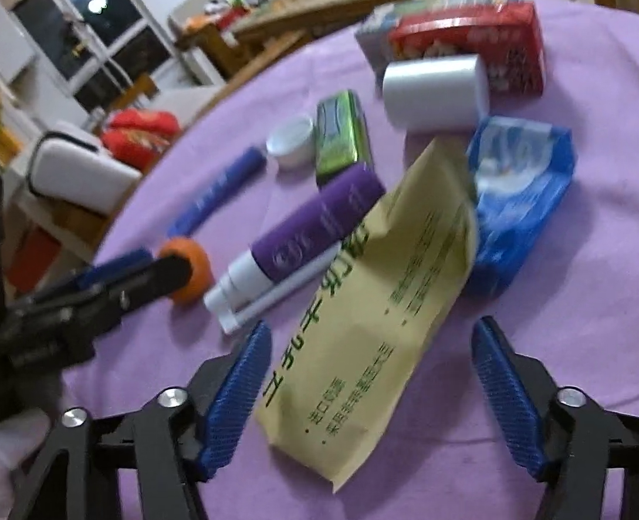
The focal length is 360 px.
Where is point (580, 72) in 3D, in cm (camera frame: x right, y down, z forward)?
(16.8, -12.3, 16.9)

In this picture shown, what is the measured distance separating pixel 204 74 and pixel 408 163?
10.325 feet

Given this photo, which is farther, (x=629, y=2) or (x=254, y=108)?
(x=629, y=2)

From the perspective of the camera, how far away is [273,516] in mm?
145

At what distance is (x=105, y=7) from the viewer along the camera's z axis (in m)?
2.353

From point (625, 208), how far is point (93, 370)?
0.403 m

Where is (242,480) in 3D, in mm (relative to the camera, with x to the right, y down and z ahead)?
(-44, 115, 163)

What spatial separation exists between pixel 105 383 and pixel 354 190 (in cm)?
25.7

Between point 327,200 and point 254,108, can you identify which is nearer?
point 327,200

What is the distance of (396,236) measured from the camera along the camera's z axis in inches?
5.44

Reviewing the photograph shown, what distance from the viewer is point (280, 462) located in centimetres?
15.9

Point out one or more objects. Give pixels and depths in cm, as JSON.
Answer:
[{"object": "tan packet", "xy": [365, 314], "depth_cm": 14.0}]

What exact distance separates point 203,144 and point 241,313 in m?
0.258

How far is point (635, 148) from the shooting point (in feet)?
0.429

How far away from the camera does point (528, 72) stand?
0.557 ft

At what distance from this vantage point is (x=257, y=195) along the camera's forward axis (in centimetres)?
27.7

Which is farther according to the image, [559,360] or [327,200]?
[327,200]

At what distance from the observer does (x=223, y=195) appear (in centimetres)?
29.3
